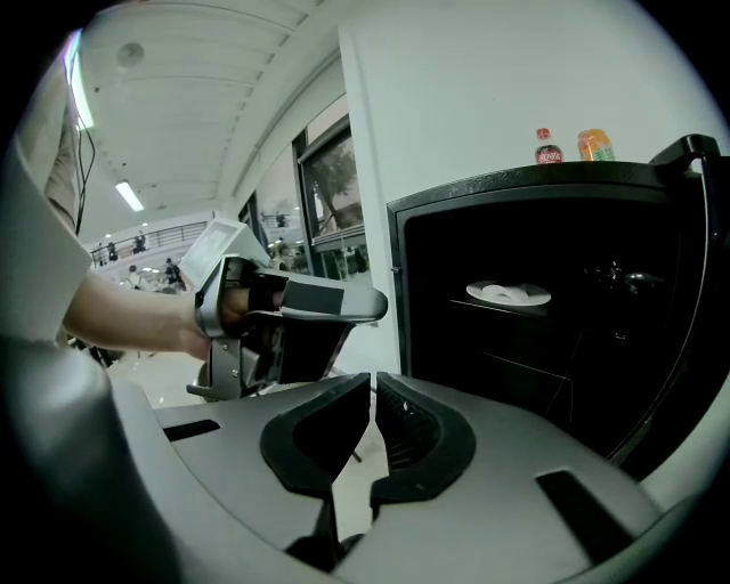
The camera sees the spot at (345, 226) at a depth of 1.20 m.
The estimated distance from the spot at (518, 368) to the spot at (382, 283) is 0.56 m.
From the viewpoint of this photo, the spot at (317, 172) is 1.21 m away.
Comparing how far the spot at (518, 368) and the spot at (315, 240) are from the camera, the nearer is the spot at (518, 368).
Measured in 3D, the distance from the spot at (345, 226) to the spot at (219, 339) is 1.21 m.
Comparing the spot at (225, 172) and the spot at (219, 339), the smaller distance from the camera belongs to the spot at (219, 339).
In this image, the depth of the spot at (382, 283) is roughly 0.73 m.
